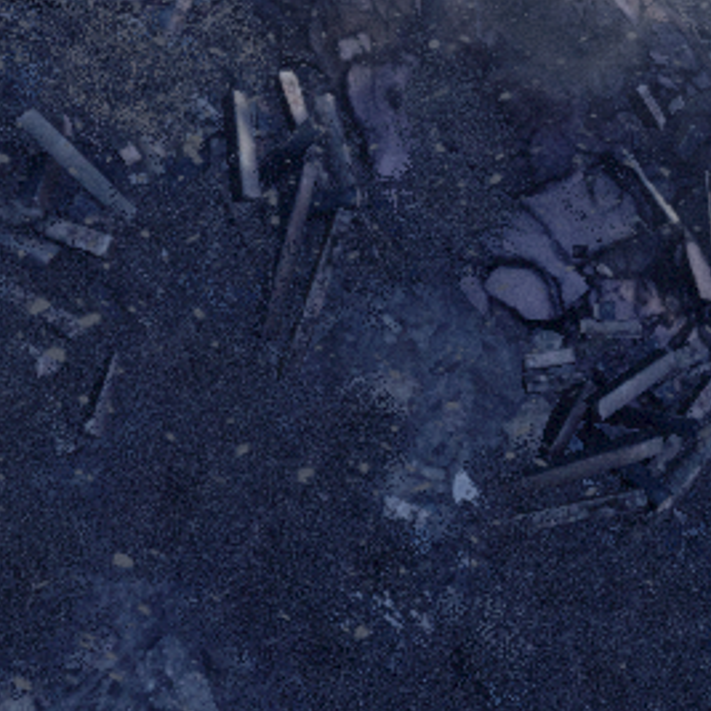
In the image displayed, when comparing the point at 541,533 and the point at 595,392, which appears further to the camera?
the point at 595,392

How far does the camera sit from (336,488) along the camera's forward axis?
281 inches

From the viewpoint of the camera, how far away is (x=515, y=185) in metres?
8.59

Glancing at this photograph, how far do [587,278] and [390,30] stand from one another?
3.28 metres

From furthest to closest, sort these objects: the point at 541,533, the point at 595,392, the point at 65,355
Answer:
1. the point at 595,392
2. the point at 541,533
3. the point at 65,355

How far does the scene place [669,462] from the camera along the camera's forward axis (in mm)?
8031

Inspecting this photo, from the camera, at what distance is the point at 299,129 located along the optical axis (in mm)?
7688

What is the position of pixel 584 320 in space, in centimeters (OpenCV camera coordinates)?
(235, -37, 847)

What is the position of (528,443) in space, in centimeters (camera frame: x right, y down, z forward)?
(164, 79, 791)

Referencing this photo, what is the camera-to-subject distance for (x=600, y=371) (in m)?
8.33

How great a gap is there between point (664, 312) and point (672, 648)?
3.31 m

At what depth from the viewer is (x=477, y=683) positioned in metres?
7.06

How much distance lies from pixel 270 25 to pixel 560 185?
338cm

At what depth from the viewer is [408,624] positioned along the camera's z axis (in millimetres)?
6851

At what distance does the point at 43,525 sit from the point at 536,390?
14.3 feet

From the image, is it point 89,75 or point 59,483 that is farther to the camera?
point 89,75

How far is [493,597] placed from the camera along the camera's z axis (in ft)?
23.4

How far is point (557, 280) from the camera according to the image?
833 cm

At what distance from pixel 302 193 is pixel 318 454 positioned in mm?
2310

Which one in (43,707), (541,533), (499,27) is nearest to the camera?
(43,707)

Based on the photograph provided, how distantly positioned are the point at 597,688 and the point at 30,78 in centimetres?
721

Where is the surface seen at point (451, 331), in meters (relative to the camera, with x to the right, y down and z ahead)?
(0.94, -0.25, 8.11)

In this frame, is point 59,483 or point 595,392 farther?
point 595,392
